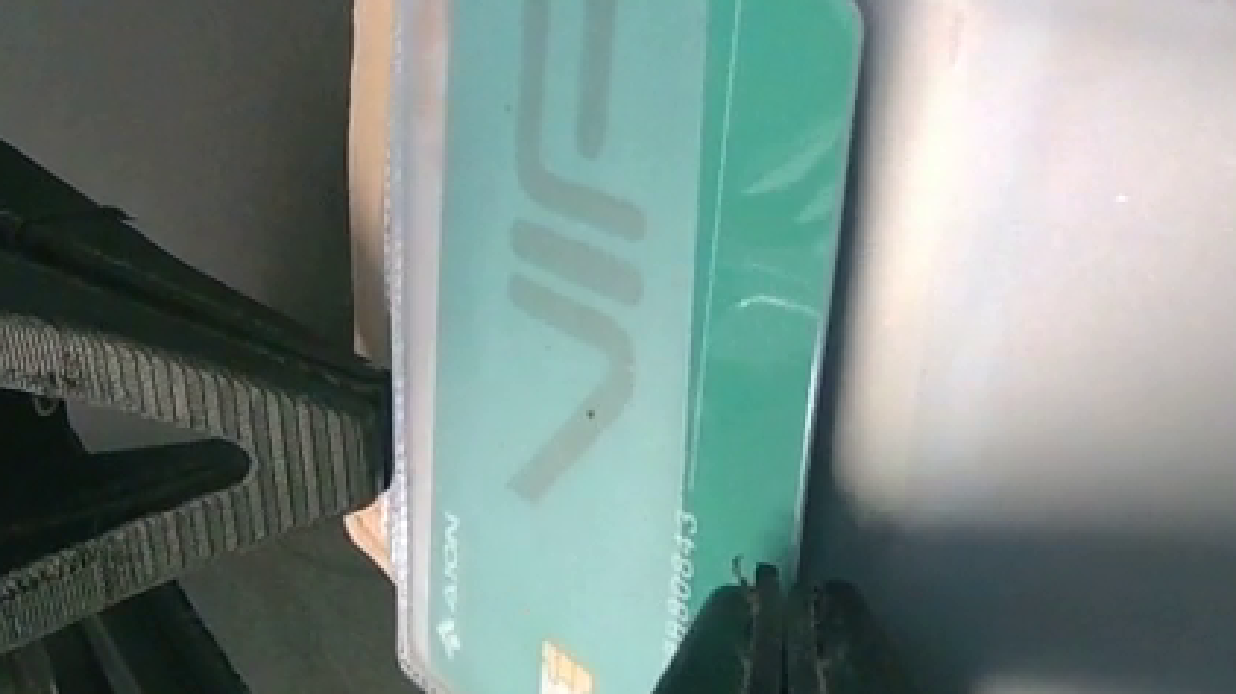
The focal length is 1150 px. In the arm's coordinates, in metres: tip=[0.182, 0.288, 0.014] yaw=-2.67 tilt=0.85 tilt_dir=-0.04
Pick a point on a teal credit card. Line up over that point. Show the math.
Teal credit card: at (651, 121)
Going straight down, the gripper lands at: (790, 640)
Gap right in the picture ≈ -0.016 m
Gap up in the picture ≈ 0.044 m
Picture right, in the arm's axes = (cos(yaw), sin(yaw)) = (cos(-2.67), sin(-2.67)) = (-0.891, -0.454)
Picture up, in the arm's axes = (-sin(yaw), cos(yaw)) = (0.454, -0.891)
Move = gap right × picture right + gap up × picture up = -0.016 × (-0.891, -0.454) + 0.044 × (0.454, -0.891) = (0.034, -0.032) m
Target = tip + move = (0.182, 0.288) + (0.034, -0.032) = (0.216, 0.256) m
Length of the move = √(0.034² + (-0.032)²) = 0.047 m
Lined up already (within 0.02 m)? 0.047 ≥ 0.02, so no
